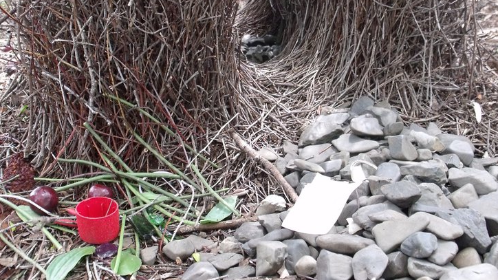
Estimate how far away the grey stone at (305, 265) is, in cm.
53.9
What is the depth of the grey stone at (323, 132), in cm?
78.2
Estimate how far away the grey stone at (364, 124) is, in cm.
77.0
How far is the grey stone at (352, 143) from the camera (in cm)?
74.7
